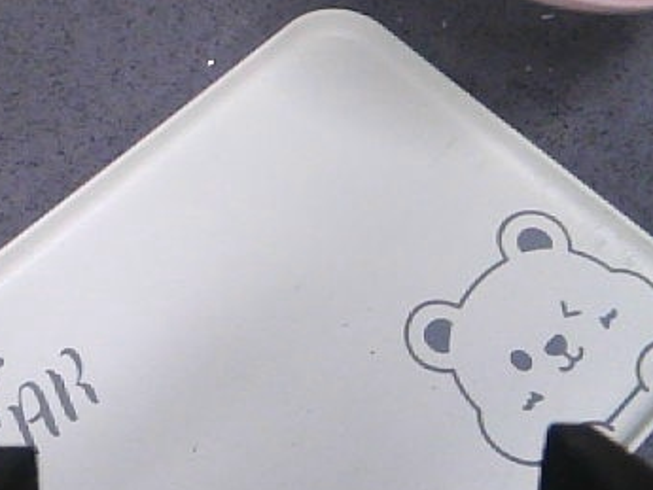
Prompt: The point at (472, 12) — depth, in m? Digits only.
Response: 0.522

Prompt: please estimate depth for the point at (122, 479)
Answer in m. Digits only.
Response: 0.400

Prompt: how far is it the point at (443, 161) to the point at (472, 12)
Answer in m. Digits only.
Response: 0.099

Prompt: please estimate depth for the point at (175, 29)
Answer in m. Digits only.
Response: 0.511

Prompt: Quick one: depth of the point at (282, 411), in m? Digits only.
Response: 0.416

Prompt: I'd like the distance from the camera to the point at (443, 161). Answer in m. Digits only.
Response: 0.476

Prompt: Which one is more distant from the lens: the point at (258, 390) or the point at (557, 122)?
Response: point at (557, 122)

